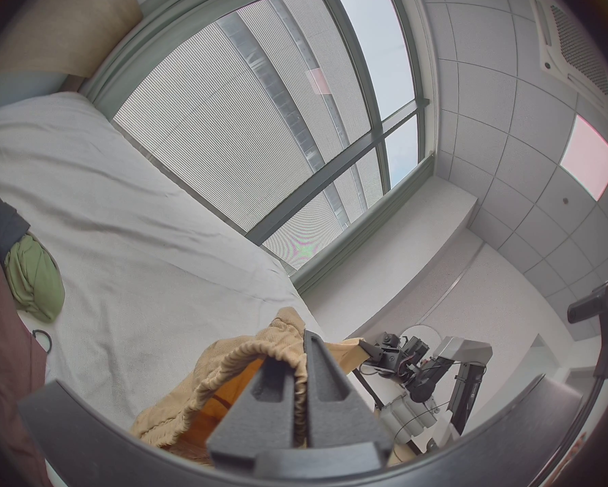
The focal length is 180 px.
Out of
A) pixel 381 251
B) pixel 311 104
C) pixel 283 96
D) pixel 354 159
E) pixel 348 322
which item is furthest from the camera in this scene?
pixel 381 251

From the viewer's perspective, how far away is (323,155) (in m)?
1.48

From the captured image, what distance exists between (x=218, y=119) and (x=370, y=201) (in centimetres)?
186.2

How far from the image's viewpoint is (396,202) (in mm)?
2179

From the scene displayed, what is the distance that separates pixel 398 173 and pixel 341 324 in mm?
2082

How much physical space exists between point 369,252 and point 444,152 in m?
1.80

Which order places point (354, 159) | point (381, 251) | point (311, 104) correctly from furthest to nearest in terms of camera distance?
point (381, 251) > point (354, 159) > point (311, 104)

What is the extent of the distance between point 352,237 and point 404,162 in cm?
129.5

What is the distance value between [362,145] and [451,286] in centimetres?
239.6

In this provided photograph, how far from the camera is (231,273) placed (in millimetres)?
740

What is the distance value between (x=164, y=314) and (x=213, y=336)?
0.468 feet

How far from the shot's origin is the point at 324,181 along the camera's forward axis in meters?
1.49

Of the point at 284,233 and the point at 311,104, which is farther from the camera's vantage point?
the point at 284,233

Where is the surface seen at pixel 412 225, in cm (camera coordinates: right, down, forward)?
(145.4, -23.6, 215.7)

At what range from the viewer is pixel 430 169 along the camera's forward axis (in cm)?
225.2

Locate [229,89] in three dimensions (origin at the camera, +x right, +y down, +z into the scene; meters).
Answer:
(-0.438, -0.926, 0.793)

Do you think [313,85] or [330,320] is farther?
[330,320]

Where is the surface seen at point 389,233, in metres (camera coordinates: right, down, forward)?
(1.140, -0.128, 2.240)

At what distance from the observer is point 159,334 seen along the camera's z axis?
26.7 cm

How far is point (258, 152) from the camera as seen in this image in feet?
3.80

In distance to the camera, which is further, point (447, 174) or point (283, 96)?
point (447, 174)

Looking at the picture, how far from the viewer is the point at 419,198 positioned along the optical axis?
2.28 metres

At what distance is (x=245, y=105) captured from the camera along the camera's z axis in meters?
0.91
